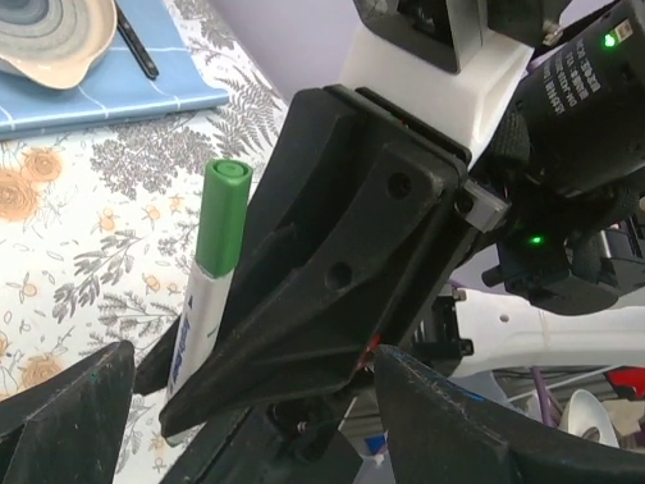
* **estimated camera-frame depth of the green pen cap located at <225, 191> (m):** 0.125
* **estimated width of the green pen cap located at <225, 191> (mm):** 11
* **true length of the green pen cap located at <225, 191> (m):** 0.033
